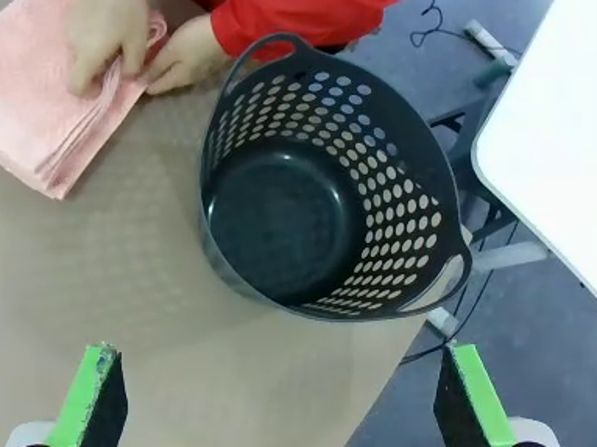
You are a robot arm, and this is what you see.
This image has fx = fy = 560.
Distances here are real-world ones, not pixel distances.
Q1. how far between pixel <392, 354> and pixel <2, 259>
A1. 19.2 in

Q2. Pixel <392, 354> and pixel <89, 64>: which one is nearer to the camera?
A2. pixel <89, 64>

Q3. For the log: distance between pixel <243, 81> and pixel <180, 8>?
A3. 11.8 in

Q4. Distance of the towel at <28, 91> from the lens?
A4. 22.0 in

